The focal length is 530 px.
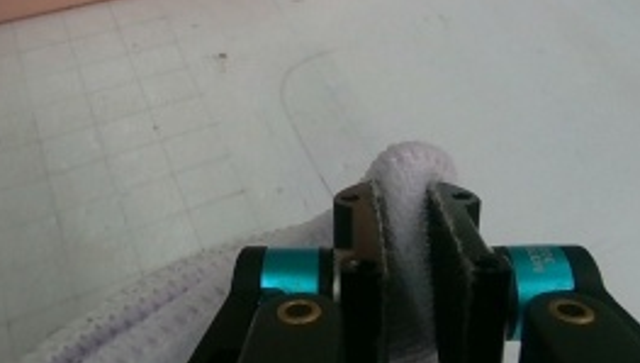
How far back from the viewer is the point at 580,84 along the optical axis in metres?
0.26

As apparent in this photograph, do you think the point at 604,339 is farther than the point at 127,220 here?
No

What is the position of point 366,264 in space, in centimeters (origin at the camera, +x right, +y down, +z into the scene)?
(0.7, 1.3, 7.9)

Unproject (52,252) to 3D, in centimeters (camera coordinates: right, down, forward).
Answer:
(-10.1, 2.7, 20.3)

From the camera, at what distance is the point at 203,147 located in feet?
0.77

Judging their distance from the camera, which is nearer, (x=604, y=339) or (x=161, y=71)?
(x=604, y=339)

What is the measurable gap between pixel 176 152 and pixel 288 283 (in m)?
0.16

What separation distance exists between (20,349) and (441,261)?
0.16 meters

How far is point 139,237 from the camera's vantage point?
8.16 inches

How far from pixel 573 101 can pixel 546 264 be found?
0.20 m

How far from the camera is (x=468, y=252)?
7.9 cm

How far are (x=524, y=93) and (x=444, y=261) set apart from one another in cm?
19.4

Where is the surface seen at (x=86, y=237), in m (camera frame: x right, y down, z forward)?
(-0.090, 0.022, 0.207)

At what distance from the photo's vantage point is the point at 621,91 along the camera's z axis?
26.0 centimetres

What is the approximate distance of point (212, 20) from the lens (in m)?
0.28

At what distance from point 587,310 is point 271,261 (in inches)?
1.82

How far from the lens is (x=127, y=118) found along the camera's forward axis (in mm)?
242

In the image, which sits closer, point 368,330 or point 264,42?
point 368,330

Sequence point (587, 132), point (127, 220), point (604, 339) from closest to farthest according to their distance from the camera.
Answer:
point (604, 339)
point (127, 220)
point (587, 132)

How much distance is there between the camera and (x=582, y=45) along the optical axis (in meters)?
0.28

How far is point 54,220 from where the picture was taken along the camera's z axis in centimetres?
21.1

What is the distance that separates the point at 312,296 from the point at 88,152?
0.616 feet

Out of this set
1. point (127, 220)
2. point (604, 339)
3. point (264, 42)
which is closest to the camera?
point (604, 339)
